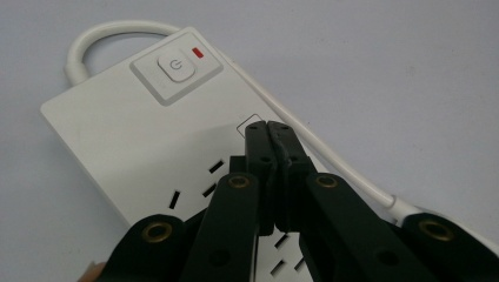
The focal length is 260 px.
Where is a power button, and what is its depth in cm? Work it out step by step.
Location: (179, 68)
Edges: (167, 73), (186, 57)
Size in pixels = √((186 - 167)² + (73 - 57)²) = 25 px
True size ≈ 1.3 cm
Distance = focal length × true size / size in pixels = 260 × 1.3 / 25 = 13.5 cm
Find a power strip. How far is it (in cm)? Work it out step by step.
Location: (150, 122)
Edges: (93, 179), (235, 71)
Size in pixels = √((235 - 93)² + (179 - 71)²) = 178 px
True size ≈ 8.5 cm
Distance = focal length × true size / size in pixels = 260 × 8.5 / 178 = 12.4 cm
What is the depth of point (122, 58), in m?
0.153
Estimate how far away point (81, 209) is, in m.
0.123
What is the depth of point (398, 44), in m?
0.211
